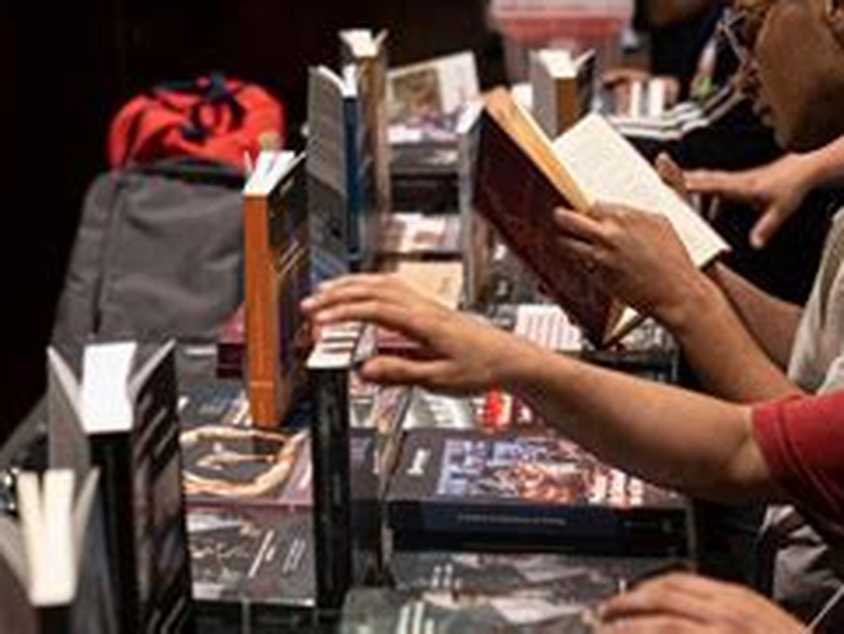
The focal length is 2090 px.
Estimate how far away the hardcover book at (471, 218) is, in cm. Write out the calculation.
Endpoints: (473, 104), (479, 305)
Real size ≈ 26.1 cm
Size in the image = √((479 − 473)² + (305 − 104)²) = 201 px
Depth = focal length × real size / size in the image = 2090 × 26.1 / 201 = 271.4 cm
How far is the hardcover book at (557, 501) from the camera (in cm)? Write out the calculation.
Endpoints: (388, 494), (689, 503)
Real size ≈ 28.0 cm
Size in the image = √((689 − 388)² + (503 − 494)²) = 301 px
Depth = focal length × real size / size in the image = 2090 × 28.0 / 301 = 194.4 cm
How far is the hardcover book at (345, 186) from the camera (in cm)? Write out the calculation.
Endpoints: (332, 69), (344, 272)
Real size ≈ 24.7 cm
Size in the image = √((344 − 332)² + (272 − 69)²) = 203 px
Depth = focal length × real size / size in the image = 2090 × 24.7 / 203 = 254.3 cm
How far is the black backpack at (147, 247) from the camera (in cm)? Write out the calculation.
Endpoints: (66, 265), (243, 265)
Real size ≈ 27.6 cm
Size in the image = 243 − 66 = 177 px
Depth = focal length × real size / size in the image = 2090 × 27.6 / 177 = 325.9 cm
